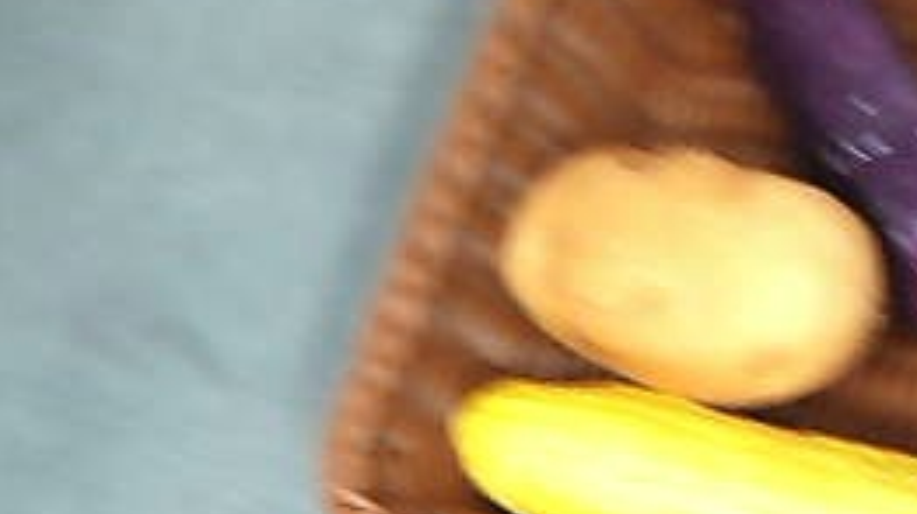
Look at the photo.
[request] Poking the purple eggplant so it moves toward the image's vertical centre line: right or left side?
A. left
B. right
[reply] B. right
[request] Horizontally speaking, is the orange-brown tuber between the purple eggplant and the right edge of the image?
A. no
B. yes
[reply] A. no
